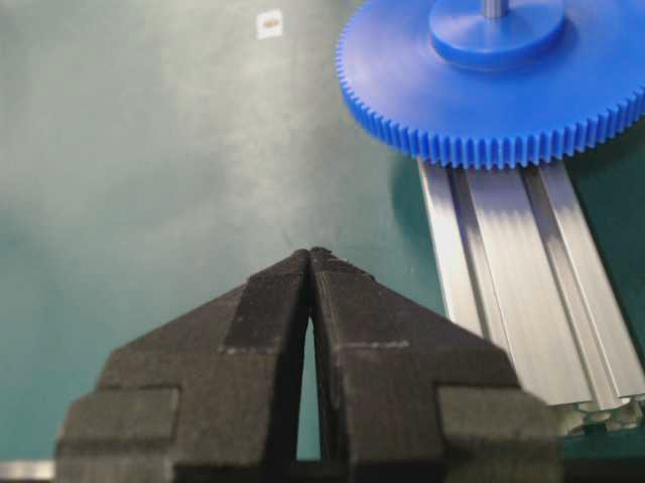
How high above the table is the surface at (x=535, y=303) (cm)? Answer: 2.2 centimeters.
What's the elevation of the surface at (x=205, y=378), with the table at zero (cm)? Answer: 18.7 centimeters.
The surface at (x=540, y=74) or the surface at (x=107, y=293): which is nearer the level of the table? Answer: The surface at (x=107, y=293).
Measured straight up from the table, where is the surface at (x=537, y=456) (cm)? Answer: 18.2 centimeters.
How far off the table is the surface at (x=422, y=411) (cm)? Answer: 18.4 centimeters.
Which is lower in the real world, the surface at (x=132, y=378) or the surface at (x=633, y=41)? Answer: The surface at (x=633, y=41).
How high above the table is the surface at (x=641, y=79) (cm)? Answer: 5.5 centimeters.
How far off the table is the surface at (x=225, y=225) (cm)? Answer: 0.0 centimeters.
